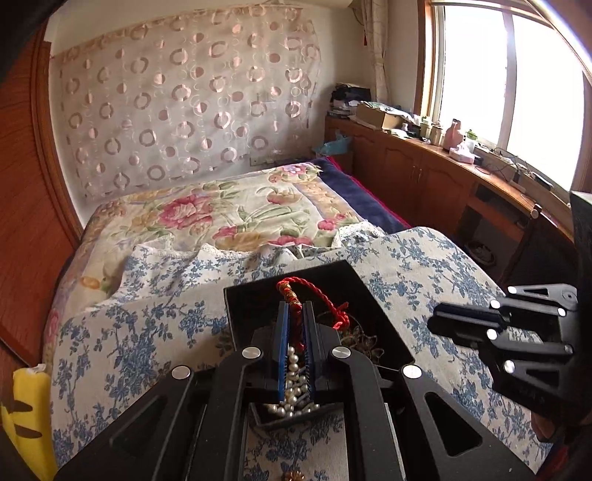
How much depth separates the cluttered wooden counter located at (462, 166) from pixel (408, 114)?
Answer:
The gap is 42.3 centimeters.
Now find how far the cluttered wooden counter located at (462, 166) is from pixel (218, 268).
Answer:
I get 129.5 centimeters.
How far is pixel (408, 114) from pixel (476, 247)?
Answer:
Close to 111.0 centimeters.
In three-dimensional space, how far apart are pixel (239, 147) and pixel (320, 434)?
Answer:
Somewhere around 202.8 centimeters.
From where this photo was taken, how far away is pixel (133, 110)?
Answer:
That's 116.4 centimeters.
